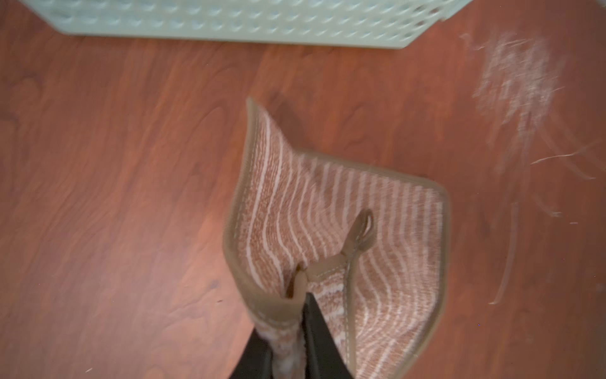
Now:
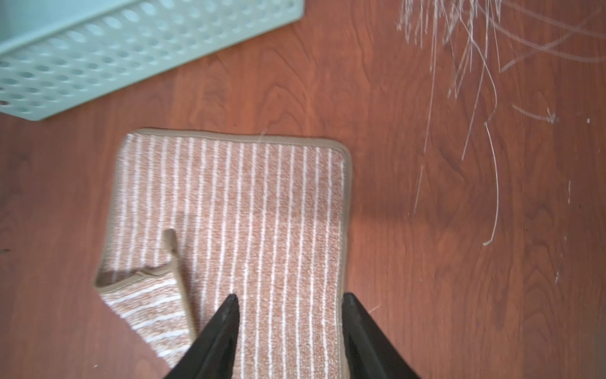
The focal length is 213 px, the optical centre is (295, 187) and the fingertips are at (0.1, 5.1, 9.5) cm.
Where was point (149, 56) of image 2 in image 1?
[254, 21]
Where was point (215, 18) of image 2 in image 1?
[346, 16]
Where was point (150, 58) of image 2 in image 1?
[253, 24]
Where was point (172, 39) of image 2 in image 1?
[291, 17]
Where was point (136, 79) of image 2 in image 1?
[220, 37]
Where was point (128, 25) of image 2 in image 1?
out of view
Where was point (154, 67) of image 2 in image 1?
[249, 34]
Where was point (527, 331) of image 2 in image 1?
out of view
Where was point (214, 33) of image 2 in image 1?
[330, 29]
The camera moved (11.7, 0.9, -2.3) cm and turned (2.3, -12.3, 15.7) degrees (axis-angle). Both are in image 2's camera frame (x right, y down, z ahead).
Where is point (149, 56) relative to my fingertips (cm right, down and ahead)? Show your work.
Same point in image 1: (254, 21)
Lens distortion: small
With the camera's turn undone = (254, 21) rotated by (-2.3, 12.3, -15.7) degrees = (261, 50)
Shift in x = 261 − 149 = 112 px
Pixels from centre = 261 − 295 = -34 px
Depth = (focal length × move right − pixels from centre × move ahead) / shift = (213 × 11.7 − (-34) × (-2.3)) / 112 = (2492.1 − 78.2) / 112 = 2413.9 / 112 = 21.6 cm
Right of the camera ≈ -15.0 cm
Down from the camera ≈ -12.5 cm
From the fingertips = (right, down, depth) − fingertips = (-15.0, -12.5, 21.6) − (0.1, 5.1, 9.5) = (-15.1, -17.6, 12.1) cm
Between the fingers? no
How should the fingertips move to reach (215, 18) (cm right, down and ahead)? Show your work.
Same point in image 1: (346, 16)
Lens distortion: small
With the camera's turn undone = (346, 16) rotated by (-2.3, 12.3, -15.7) degrees = (345, 8)
Shift in x = 345 − 215 = 130 px
Pixels from centre = 345 − 295 = 50 px
Depth = (focal length × move right − pixels from centre × move ahead) / shift = (213 × 11.7 − 50 × (-2.3)) / 130 = (2492.1 − (-115)) / 130 = 2607.1 / 130 = 20.1 cm
Right of the camera ≈ -7.6 cm
Down from the camera ≈ -15.0 cm
From the fingertips = (right, down, depth) − fingertips = (-7.6, -15.0, 20.1) − (0.1, 5.1, 9.5) = (-7.7, -20.1, 10.6) cm
Between the fingers? no
